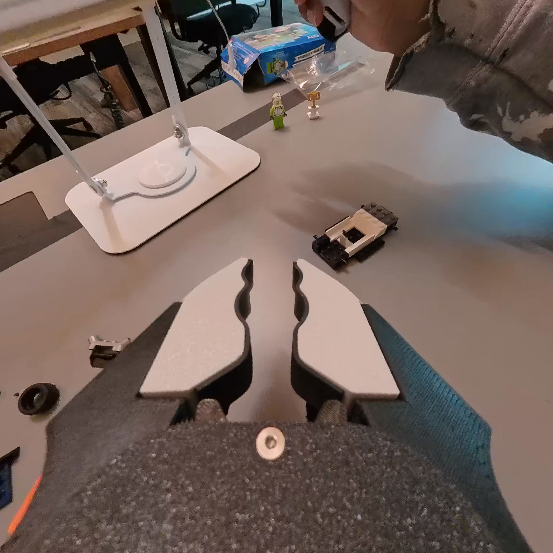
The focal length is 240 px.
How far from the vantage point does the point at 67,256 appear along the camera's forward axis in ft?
0.846

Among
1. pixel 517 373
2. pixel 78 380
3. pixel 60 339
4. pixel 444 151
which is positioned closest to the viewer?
pixel 517 373

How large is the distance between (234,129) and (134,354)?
15.76 inches

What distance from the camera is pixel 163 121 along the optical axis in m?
0.414

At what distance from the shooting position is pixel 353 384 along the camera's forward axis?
65 mm

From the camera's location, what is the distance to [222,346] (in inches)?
2.93

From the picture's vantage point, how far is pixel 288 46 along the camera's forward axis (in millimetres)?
428

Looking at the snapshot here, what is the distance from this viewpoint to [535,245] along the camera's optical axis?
0.709 ft

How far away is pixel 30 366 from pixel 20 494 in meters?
0.088

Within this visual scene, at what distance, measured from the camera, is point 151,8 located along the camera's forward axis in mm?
235

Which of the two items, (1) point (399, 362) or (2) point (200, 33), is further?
(2) point (200, 33)

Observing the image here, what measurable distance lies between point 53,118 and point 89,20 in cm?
302.5

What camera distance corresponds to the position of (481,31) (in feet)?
0.503

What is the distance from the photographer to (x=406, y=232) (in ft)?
0.777

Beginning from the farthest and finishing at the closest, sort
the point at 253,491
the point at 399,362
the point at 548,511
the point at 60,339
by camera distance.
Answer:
the point at 60,339, the point at 548,511, the point at 399,362, the point at 253,491

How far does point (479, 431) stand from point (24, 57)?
1.650 meters

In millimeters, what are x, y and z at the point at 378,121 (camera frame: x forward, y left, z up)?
(355, -151, 228)

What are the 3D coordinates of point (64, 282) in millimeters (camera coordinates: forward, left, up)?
(239, 214, -6)

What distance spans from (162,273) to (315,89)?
393mm

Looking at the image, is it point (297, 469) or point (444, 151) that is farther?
point (444, 151)

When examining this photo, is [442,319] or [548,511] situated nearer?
[548,511]

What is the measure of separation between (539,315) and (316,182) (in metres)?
0.235

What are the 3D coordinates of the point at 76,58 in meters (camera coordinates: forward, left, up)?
(1.093, 0.910, 0.995)
